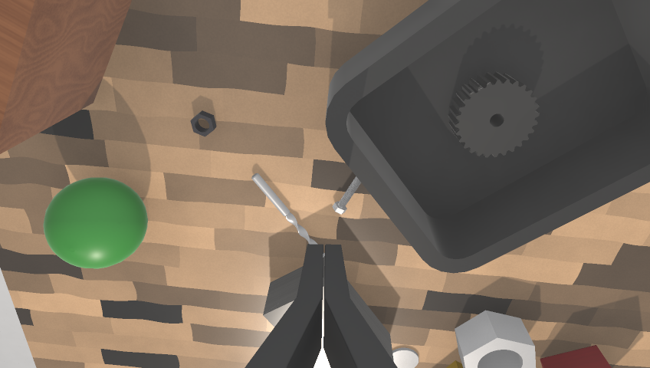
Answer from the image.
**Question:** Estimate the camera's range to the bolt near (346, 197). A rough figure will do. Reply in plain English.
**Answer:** Somewhere near 20 centimeters.

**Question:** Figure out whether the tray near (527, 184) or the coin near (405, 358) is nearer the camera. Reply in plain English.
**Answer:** Closer: the tray

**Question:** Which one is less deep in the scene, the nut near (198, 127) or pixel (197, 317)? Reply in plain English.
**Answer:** Looks like the nut near (198, 127).

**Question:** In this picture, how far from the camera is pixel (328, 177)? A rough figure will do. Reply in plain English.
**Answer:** It's about 20 centimeters away.

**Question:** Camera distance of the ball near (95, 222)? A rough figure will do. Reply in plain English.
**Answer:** About 17 centimeters.

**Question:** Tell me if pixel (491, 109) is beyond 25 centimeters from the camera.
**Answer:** No

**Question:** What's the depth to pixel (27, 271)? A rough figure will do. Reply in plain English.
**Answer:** Around 24 centimeters.

